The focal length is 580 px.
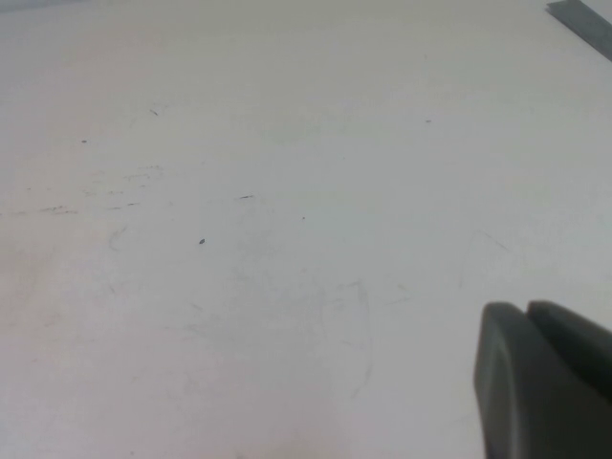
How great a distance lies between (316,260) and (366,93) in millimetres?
200

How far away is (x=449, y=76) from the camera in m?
0.505

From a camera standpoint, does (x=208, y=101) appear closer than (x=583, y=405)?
No

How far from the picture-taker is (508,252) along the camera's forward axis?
13.94 inches

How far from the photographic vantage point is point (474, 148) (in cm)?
43.0

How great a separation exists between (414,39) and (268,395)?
1.304ft

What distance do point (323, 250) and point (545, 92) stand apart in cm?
25.3

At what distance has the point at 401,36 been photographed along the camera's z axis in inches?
22.16

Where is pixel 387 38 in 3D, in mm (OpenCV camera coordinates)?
(80, -196, 561)

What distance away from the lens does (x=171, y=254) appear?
1.183ft

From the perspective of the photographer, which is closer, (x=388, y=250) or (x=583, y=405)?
(x=583, y=405)

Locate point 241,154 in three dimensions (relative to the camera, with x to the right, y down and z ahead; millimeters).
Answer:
(-47, -66, 436)

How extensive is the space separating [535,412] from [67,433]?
25.5 cm

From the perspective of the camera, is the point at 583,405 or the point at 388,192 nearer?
the point at 583,405

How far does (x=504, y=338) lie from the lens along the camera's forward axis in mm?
98

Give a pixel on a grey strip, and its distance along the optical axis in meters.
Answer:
(580, 21), 0.562 meters

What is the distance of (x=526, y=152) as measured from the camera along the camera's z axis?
0.423 meters

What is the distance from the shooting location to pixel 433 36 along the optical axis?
559 millimetres
